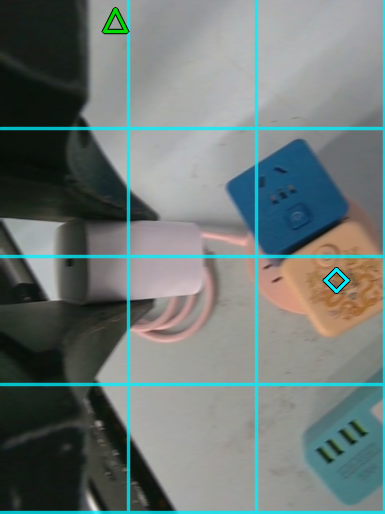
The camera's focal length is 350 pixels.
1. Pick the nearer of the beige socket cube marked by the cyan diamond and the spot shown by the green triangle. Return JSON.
{"estimate": "beige socket cube marked by the cyan diamond"}
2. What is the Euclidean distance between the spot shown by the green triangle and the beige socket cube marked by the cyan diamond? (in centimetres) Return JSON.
{"estimate_cm": 38}
